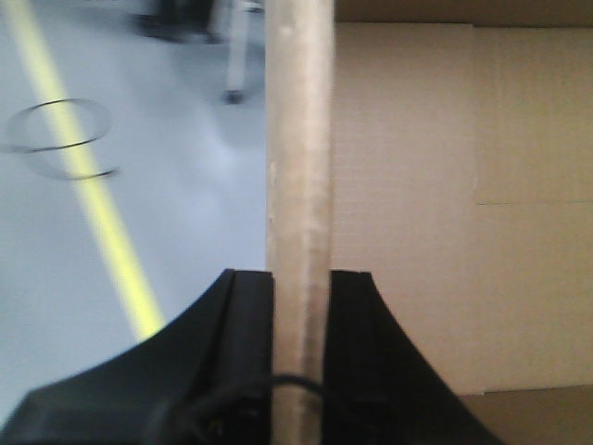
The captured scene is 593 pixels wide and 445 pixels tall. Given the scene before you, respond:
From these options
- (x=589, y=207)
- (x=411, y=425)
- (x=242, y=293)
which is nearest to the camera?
(x=411, y=425)

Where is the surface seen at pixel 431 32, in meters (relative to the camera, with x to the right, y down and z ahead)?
(0.102, -0.118, 0.322)

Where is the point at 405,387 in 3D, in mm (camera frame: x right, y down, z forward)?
(19, 30, 75)

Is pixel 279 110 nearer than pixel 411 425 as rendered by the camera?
No

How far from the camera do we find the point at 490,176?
32.4cm

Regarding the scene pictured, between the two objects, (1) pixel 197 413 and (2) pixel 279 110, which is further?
(2) pixel 279 110

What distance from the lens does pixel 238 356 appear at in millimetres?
85

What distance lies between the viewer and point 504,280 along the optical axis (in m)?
0.320

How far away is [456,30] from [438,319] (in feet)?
0.662

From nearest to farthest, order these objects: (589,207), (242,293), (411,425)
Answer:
1. (411,425)
2. (242,293)
3. (589,207)

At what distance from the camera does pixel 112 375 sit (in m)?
0.068

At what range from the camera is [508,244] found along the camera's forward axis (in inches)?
12.68

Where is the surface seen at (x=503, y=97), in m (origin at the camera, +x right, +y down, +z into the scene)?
(0.155, -0.074, 0.328)

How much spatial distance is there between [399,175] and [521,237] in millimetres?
99

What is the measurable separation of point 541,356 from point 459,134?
16.5 cm

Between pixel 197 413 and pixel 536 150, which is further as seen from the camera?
pixel 536 150

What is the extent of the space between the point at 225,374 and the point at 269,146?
0.059m

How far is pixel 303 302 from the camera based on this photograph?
0.315 ft

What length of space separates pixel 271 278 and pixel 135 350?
0.121ft

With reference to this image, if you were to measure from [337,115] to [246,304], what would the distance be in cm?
23.4

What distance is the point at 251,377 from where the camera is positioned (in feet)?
0.264

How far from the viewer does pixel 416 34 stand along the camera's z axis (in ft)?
1.051

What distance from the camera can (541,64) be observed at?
1.091ft
